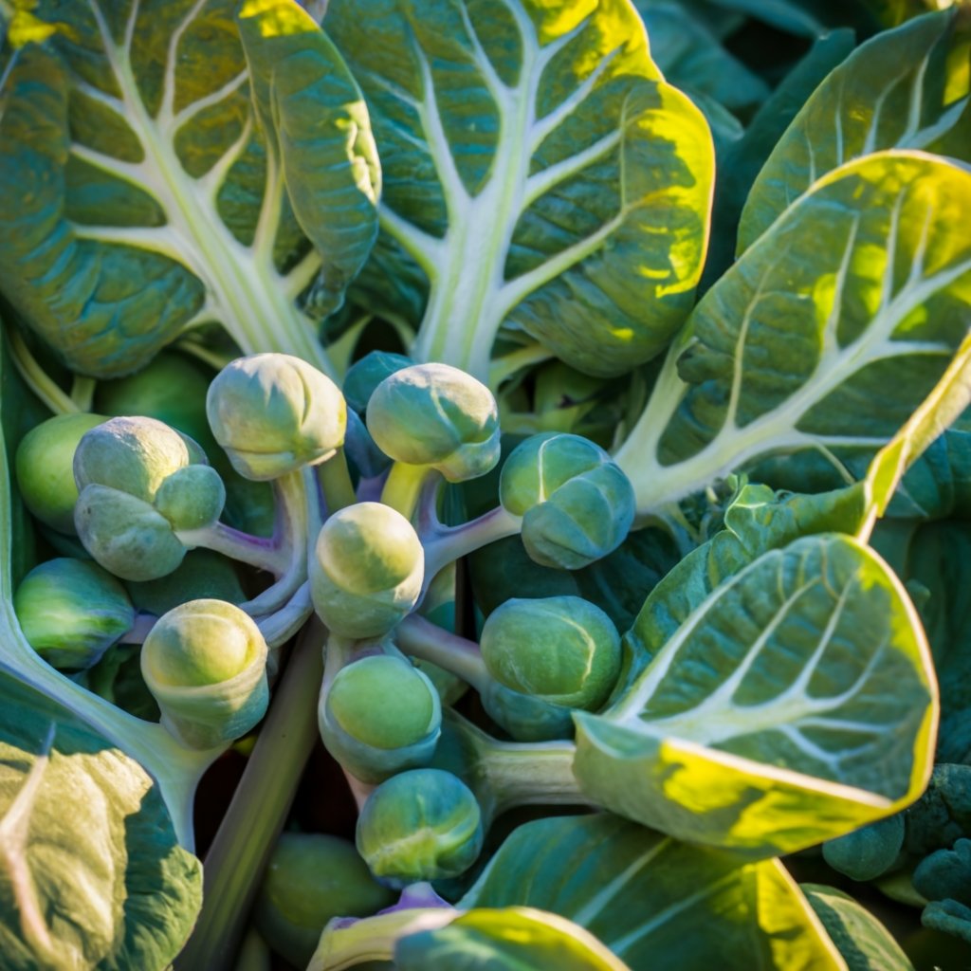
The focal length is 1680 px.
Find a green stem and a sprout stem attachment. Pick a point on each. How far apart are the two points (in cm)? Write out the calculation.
Green stem: at (443, 650), depth ≈ 43.6 cm
Sprout stem attachment: at (462, 537), depth ≈ 44.7 cm
Gap in the image plane ≈ 2.9 cm
Depth gap = 44.7 − 43.6 = 1.1 cm
Straight-line distance = √(gap in the image plane² + depth gap²) = √(2.9² + 1.1²) = 3.1 cm
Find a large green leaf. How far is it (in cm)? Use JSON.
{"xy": [775, 706], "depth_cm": 38.7}
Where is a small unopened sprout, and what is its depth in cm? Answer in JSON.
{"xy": [142, 495], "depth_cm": 41.3}
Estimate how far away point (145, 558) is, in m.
0.417
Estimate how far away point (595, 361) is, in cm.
49.0
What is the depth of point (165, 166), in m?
0.482
